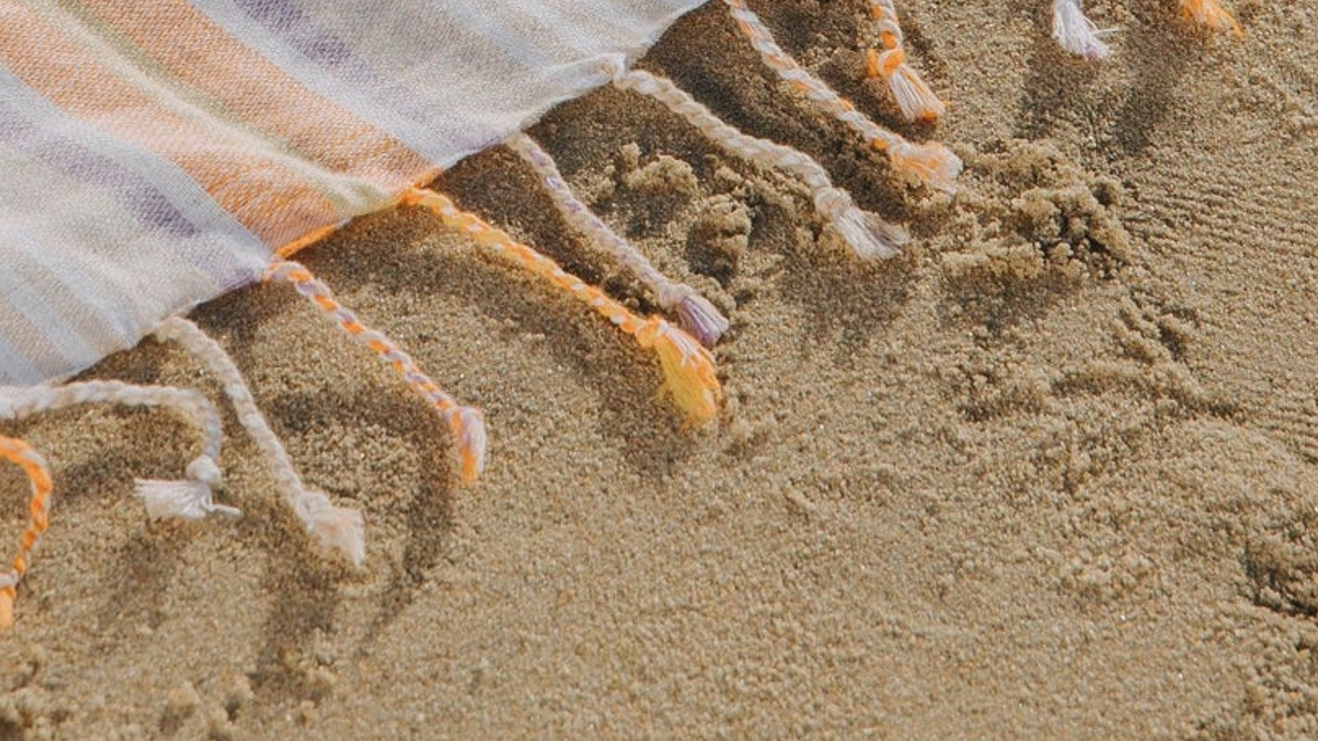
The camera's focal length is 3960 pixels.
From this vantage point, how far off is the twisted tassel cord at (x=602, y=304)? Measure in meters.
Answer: Approx. 0.954 meters.
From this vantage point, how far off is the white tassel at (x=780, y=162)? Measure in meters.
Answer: Approx. 0.985 meters.
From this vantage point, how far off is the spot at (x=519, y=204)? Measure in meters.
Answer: Approx. 0.982 meters.
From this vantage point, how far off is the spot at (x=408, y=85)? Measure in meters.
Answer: Approx. 0.991 meters.
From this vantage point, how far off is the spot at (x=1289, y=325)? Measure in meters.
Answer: Approx. 0.965 meters.
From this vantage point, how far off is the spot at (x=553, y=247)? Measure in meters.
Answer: Approx. 0.974 meters.
